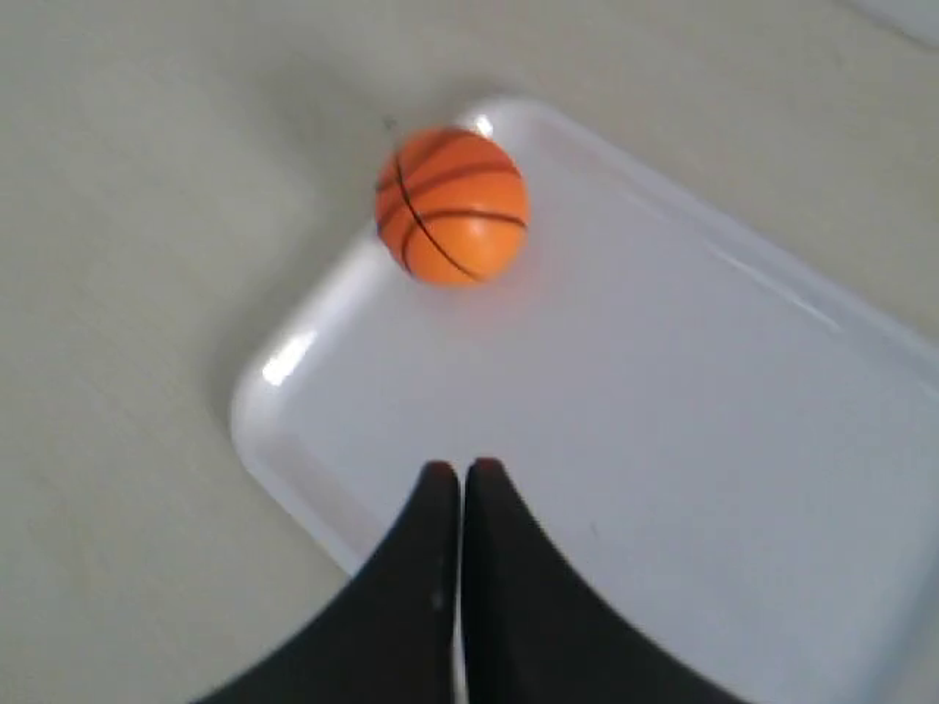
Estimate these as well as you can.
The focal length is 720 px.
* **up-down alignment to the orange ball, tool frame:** Up: 23 millimetres
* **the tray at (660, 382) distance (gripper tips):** 176 millimetres
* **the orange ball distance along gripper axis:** 149 millimetres
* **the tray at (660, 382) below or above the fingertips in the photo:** Above
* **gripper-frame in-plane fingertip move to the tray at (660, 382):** Right: 77 millimetres, down: 47 millimetres
